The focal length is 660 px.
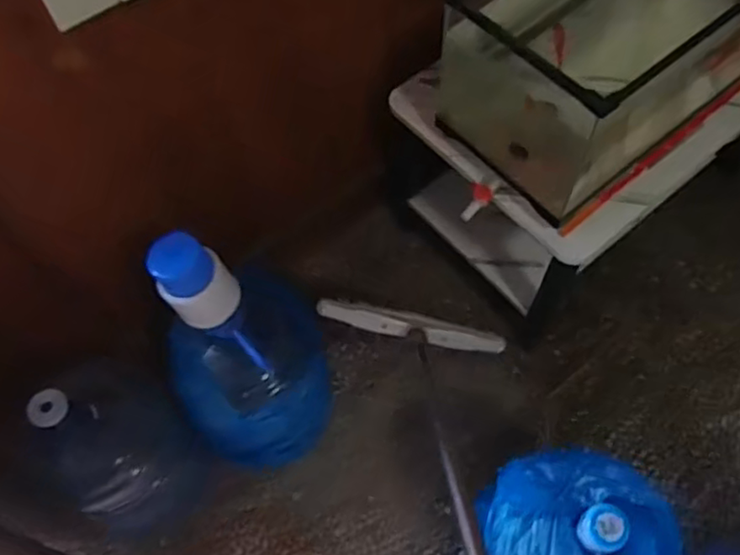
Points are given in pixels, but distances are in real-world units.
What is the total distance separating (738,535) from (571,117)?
3.158 feet

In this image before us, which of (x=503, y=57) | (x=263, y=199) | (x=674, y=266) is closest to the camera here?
(x=503, y=57)

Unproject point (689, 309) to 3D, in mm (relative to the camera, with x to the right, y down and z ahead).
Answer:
(768, 76, 1591)

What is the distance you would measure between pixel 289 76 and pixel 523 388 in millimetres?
839

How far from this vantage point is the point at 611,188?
115.7cm

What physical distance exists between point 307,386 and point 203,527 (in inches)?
16.70

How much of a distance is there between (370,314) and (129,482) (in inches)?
19.13

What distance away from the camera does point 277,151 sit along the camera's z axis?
4.447 ft

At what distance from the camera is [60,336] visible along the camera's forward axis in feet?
3.692

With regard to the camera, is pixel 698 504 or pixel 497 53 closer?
pixel 497 53

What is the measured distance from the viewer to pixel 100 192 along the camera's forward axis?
3.396ft

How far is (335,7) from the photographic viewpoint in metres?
1.279

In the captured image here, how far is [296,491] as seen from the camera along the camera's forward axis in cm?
139.4

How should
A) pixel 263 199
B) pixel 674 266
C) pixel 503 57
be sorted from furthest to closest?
pixel 674 266 > pixel 263 199 > pixel 503 57

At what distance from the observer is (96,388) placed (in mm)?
1209

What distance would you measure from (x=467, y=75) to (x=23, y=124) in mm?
703

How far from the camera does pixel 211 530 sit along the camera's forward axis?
53.60 inches

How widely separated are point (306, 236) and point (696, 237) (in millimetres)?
967

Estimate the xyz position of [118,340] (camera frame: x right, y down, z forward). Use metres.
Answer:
(-0.453, 0.113, 1.197)

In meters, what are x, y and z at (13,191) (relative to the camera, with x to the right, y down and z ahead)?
(-0.508, -0.123, 0.943)

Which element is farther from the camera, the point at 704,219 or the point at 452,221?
the point at 704,219

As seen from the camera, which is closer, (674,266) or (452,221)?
(452,221)

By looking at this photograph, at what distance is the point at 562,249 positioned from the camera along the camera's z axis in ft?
3.821
